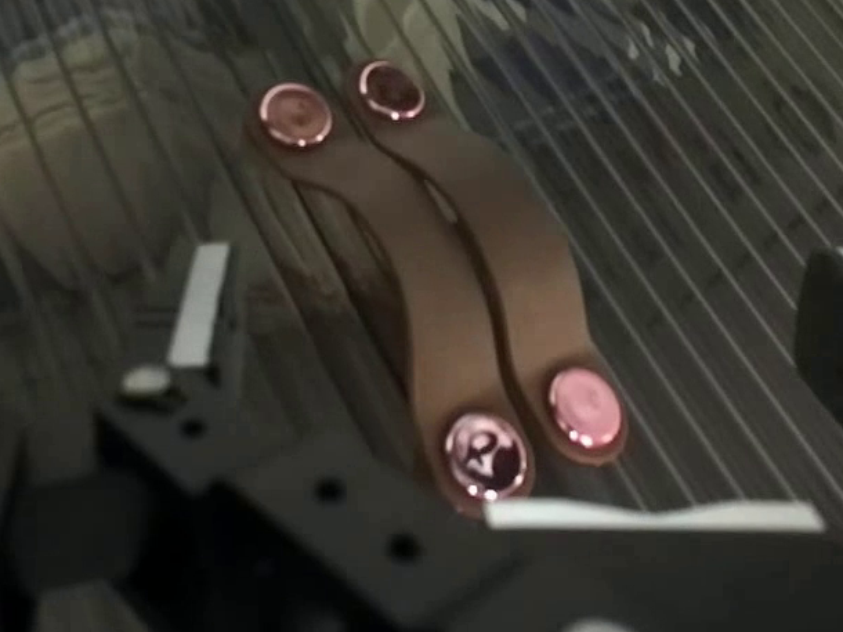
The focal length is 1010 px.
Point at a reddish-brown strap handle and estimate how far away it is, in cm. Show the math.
Location: (474, 447)
Edge pixels: (300, 85), (518, 494)
Size in the image = √((518 − 300)² + (494 − 85)²) = 463 px
True size ≈ 9.3 cm
Depth = focal length × true size / size in the image = 1010 × 9.3 / 463 = 20.3 cm
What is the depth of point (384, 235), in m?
0.20
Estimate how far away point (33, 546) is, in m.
0.11
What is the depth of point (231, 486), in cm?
9.2
